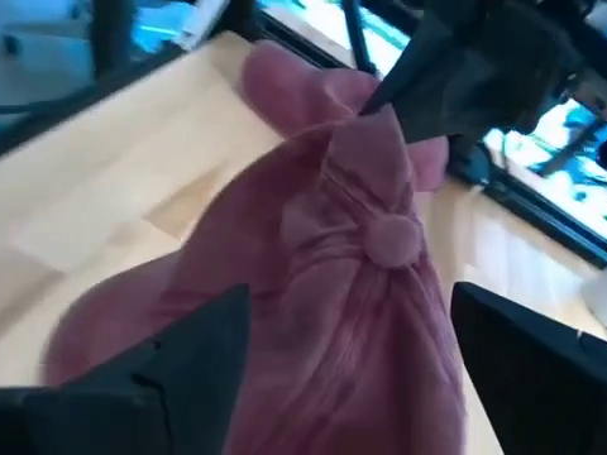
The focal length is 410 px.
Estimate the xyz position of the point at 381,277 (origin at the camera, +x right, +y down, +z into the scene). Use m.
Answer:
(0.024, 0.015, 0.127)

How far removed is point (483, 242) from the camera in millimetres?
511

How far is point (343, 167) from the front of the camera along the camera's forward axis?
144 mm

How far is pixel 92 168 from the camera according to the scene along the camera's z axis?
0.329 m

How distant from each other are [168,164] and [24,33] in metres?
1.690

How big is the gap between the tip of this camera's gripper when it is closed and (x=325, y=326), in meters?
0.021

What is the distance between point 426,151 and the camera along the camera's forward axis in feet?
1.480

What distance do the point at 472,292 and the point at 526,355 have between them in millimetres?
24

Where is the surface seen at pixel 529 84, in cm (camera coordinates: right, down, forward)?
(8.7, -5.6, 15.4)

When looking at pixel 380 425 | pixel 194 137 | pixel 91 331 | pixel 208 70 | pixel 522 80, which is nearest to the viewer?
pixel 380 425

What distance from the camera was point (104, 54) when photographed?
124.0cm

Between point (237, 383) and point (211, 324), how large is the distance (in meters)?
0.022

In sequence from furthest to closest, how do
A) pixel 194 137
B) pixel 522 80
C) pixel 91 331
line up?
pixel 194 137 → pixel 91 331 → pixel 522 80

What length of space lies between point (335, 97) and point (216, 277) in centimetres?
31.9

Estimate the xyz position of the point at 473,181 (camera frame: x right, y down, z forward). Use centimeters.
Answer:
(24.1, -6.5, 56.8)

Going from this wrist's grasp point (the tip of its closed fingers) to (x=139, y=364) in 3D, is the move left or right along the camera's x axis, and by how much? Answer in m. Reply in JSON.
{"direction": "left", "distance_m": 0.040}

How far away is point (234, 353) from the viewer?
0.090 m

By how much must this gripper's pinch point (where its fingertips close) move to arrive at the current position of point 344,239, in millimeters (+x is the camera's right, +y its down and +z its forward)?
(-1, -15, 26)

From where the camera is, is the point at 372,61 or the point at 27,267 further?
the point at 372,61

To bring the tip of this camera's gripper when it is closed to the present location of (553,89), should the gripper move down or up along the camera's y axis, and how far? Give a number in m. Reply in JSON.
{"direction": "up", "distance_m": 0.072}

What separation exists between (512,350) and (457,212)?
1.576 feet

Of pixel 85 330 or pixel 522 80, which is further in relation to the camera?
pixel 85 330

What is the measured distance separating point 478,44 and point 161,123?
0.314 m

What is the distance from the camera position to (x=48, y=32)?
5.414 feet

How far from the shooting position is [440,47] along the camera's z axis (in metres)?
0.167

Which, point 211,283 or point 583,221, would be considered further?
point 583,221

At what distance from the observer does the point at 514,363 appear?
0.252 ft
